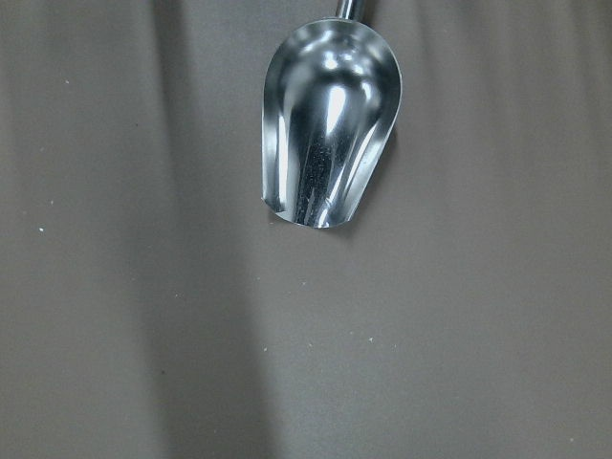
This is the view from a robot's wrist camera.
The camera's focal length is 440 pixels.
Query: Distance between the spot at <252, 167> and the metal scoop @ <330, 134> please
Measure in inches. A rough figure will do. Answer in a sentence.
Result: The distance is about 3 in.
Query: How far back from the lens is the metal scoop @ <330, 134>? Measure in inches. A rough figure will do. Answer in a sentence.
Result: It's about 13 in away.
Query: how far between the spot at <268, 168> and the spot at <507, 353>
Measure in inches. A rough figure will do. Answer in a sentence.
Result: It's about 9 in.
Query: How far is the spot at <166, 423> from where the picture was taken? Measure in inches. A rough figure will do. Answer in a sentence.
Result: It's roughly 14 in from the lens.
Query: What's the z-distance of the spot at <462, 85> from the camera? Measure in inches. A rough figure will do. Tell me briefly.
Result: Depth: 14 in.
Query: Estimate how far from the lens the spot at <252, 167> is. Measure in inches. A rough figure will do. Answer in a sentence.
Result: It's 14 in away.
